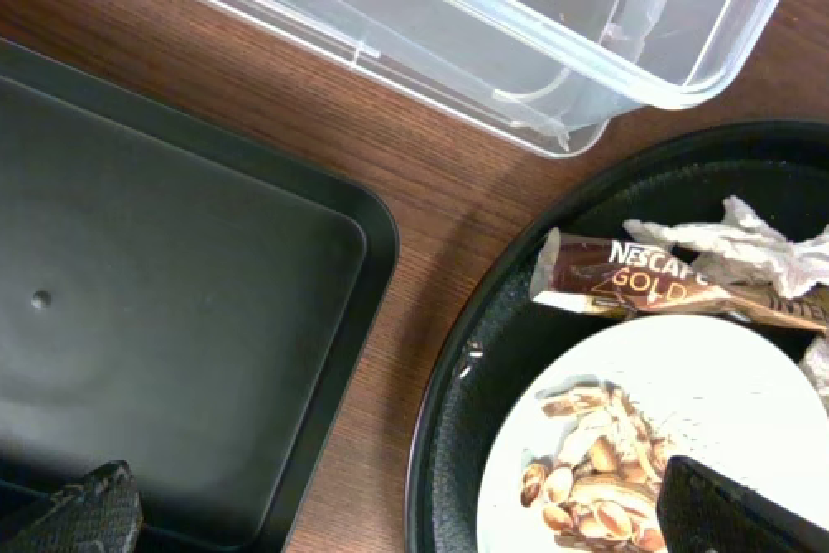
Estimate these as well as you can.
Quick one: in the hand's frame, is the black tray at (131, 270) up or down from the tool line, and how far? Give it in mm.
It's 21 mm down.

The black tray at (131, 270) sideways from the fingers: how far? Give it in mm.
120 mm to the left, approximately.

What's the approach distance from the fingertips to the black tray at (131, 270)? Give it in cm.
It's 14.7 cm.

